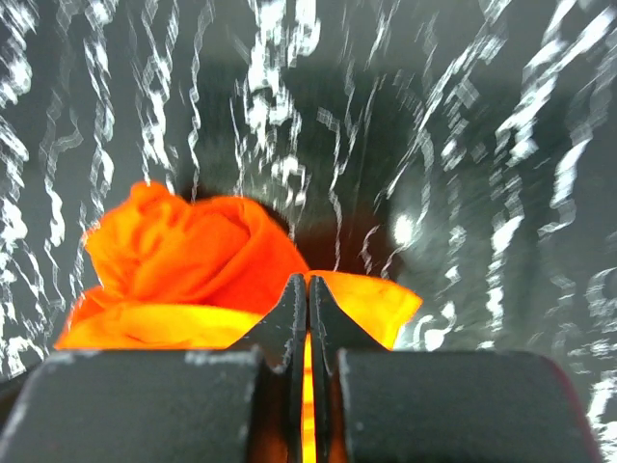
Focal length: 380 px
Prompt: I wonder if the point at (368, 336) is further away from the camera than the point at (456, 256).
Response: no

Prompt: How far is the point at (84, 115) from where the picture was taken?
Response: 36.2 cm

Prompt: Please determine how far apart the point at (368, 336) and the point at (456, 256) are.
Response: 25.9 cm

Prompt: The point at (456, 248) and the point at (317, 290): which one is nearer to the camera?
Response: the point at (317, 290)

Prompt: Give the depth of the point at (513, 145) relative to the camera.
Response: 30.1 cm

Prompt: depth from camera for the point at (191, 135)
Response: 34.6 cm

